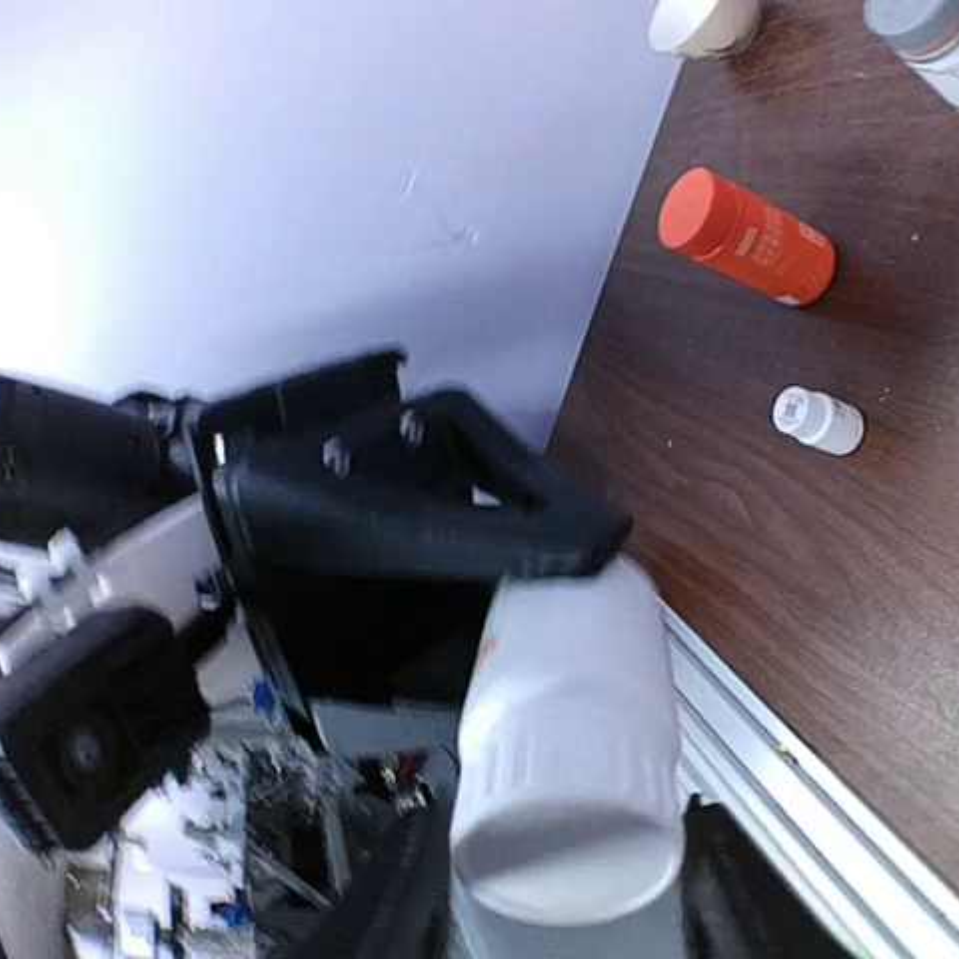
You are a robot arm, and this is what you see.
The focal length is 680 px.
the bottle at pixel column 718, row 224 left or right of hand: right
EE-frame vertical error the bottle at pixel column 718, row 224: 7.2 centimeters up
